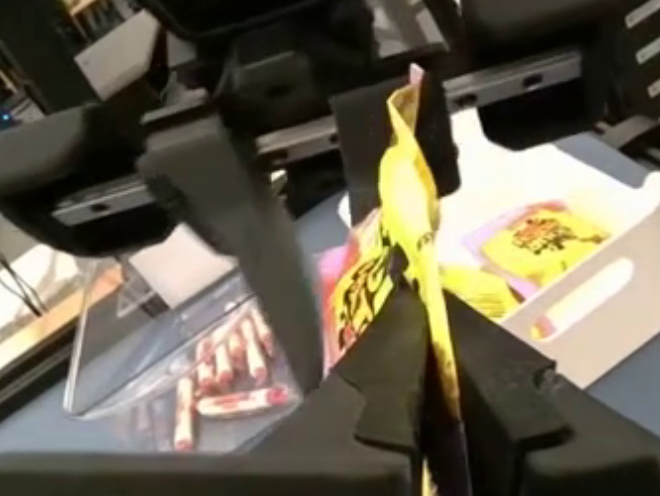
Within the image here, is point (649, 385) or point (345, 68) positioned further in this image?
point (649, 385)

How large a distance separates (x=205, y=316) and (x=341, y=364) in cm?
52.6

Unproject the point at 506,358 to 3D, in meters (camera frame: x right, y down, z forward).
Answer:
(0.021, 0.013, 0.076)

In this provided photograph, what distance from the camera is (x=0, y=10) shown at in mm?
473

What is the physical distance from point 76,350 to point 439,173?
1.150 feet

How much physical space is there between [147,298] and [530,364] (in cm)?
56.8

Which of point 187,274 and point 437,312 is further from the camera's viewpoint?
point 187,274

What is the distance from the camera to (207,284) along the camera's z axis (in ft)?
2.01

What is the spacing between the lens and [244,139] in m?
0.19

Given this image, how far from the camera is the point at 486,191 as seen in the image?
18.12 inches

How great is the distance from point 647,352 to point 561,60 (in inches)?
8.44

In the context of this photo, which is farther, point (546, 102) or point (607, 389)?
point (607, 389)

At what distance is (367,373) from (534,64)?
0.431ft

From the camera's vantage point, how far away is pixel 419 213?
104 millimetres

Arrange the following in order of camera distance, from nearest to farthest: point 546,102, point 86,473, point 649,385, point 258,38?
point 86,473, point 258,38, point 546,102, point 649,385

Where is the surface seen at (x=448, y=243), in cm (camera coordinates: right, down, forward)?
(8.7, -0.4, 46.4)

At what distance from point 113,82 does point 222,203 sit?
35.93 inches

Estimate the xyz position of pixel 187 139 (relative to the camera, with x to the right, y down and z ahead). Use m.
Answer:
(-0.038, -0.029, 0.173)

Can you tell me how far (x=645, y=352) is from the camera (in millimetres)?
329

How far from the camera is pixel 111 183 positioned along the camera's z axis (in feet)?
0.66

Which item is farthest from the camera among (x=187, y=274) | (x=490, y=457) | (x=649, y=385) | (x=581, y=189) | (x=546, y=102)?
(x=187, y=274)

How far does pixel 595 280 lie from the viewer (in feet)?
1.02

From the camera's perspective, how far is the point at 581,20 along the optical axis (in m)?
0.16
